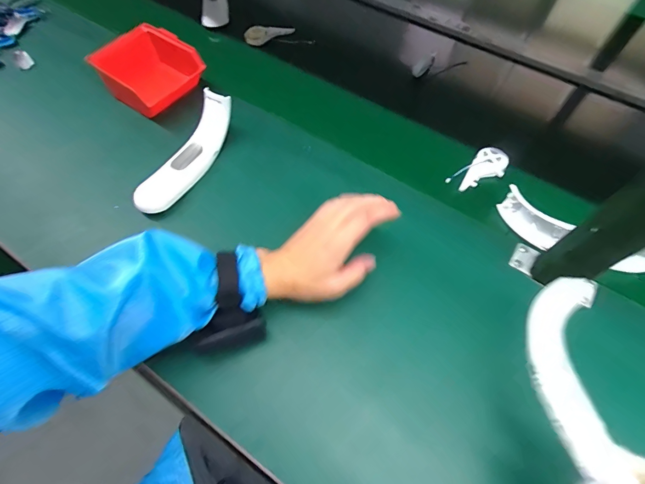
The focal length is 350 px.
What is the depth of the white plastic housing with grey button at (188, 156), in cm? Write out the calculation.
Endpoints: (229, 95), (148, 214)
True size ≈ 20.0 cm
Apparent size = √((229 − 148)² + (214 − 95)²) = 144 px
Distance from the camera = focal length × true size ÷ apparent size = 350 × 20.0 ÷ 144 = 48.6 cm
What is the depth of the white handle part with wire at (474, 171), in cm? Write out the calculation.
Endpoints: (458, 190), (503, 151)
True size ≈ 9.0 cm
Apparent size = √((503 − 458)² + (190 − 151)²) = 60 px
Distance from the camera = focal length × true size ÷ apparent size = 350 × 9.0 ÷ 60 = 52.5 cm
